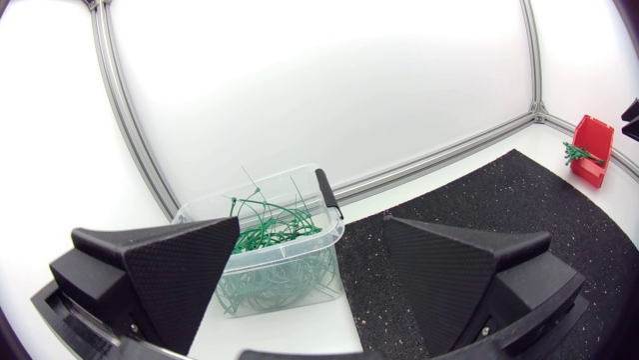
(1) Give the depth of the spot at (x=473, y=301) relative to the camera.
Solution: 1.4 inches
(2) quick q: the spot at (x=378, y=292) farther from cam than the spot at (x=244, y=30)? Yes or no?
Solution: No
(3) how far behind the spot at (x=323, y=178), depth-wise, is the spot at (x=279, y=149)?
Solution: 7.3 inches
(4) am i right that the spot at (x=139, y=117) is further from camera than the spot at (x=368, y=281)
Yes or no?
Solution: Yes
